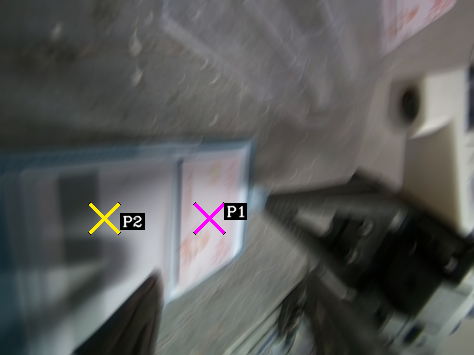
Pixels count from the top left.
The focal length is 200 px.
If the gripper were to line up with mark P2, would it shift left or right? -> From what I can see, left.
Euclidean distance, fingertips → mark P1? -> The fingertips are 5.8 cm from mark P1.
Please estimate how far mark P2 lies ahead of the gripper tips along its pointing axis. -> Still 1.1 cm.
